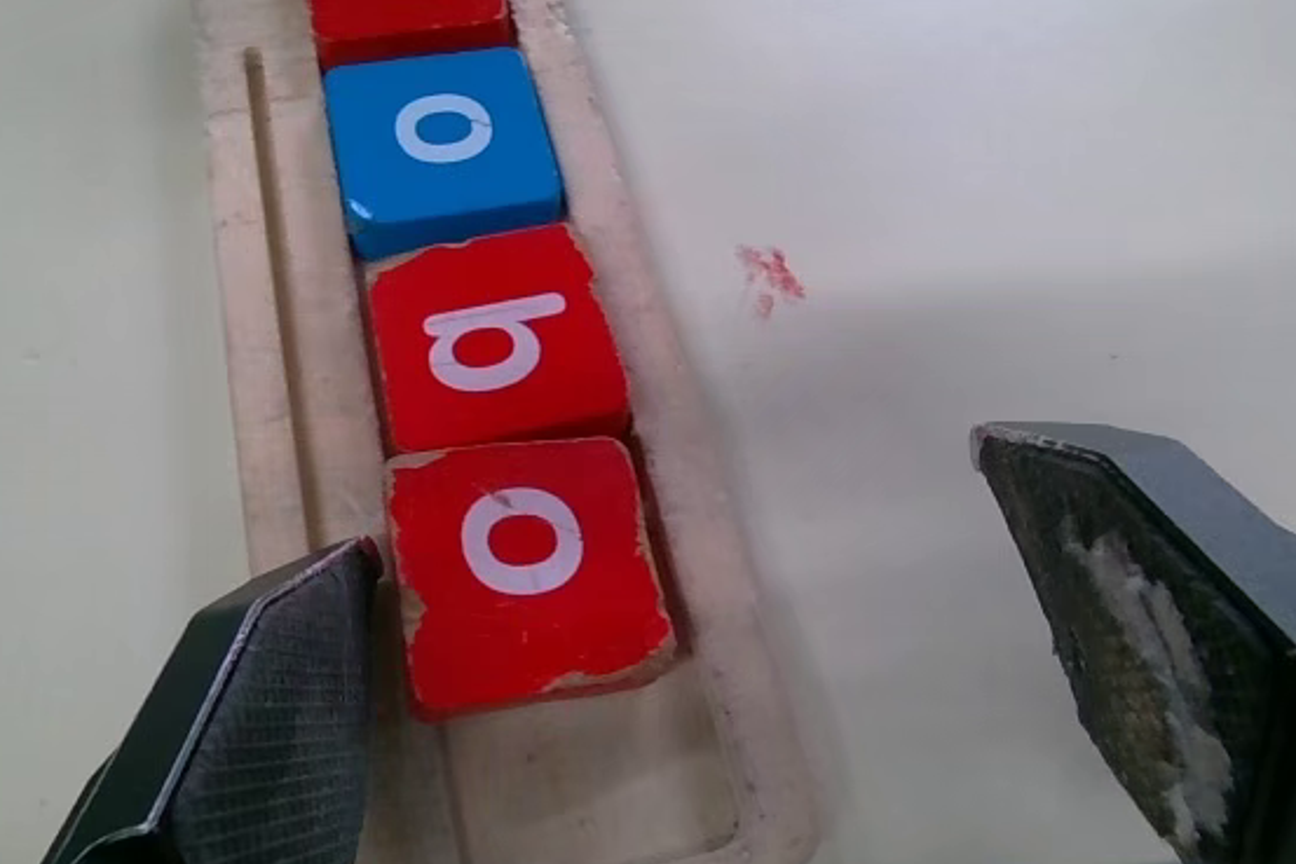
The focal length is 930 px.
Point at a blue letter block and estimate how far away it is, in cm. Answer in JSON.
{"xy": [444, 155], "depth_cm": 13.1}
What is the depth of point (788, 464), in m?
0.126
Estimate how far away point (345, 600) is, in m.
0.098
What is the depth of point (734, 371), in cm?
13.2
